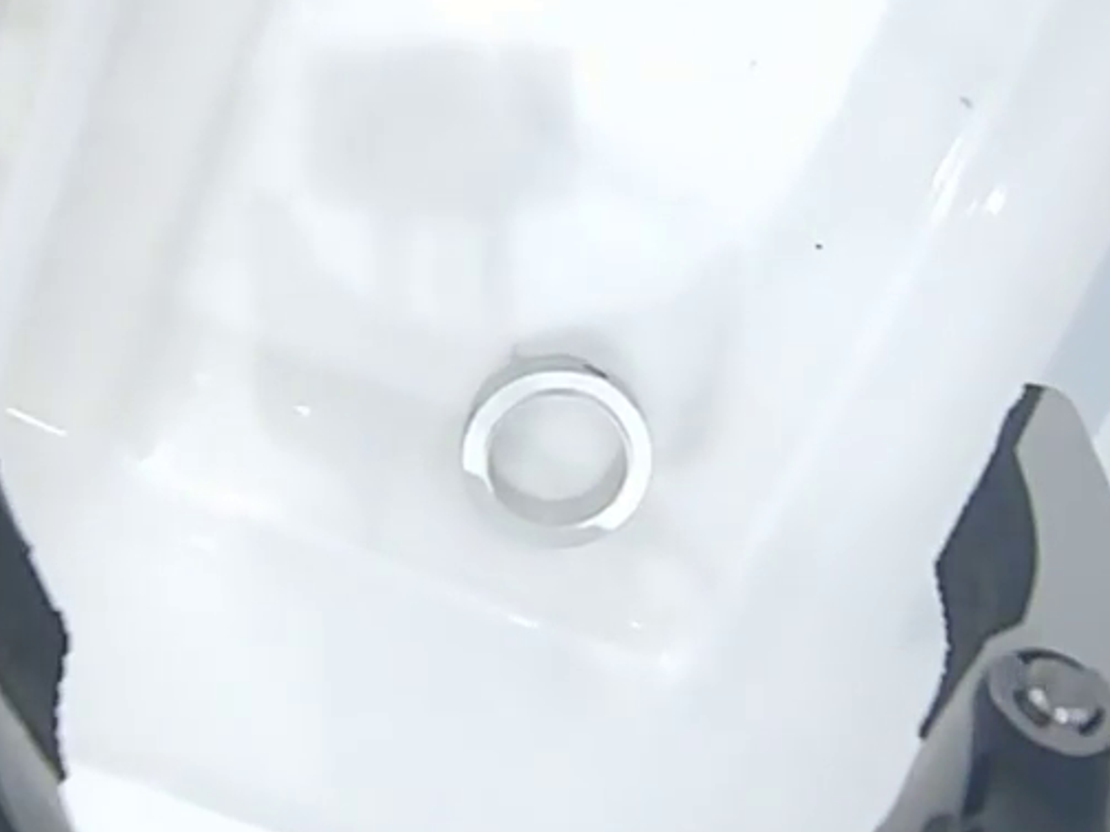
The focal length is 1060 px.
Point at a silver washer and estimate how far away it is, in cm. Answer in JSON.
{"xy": [612, 502], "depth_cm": 27.3}
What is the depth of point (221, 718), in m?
0.308
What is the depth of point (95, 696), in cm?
30.7
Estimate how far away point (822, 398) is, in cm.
27.9
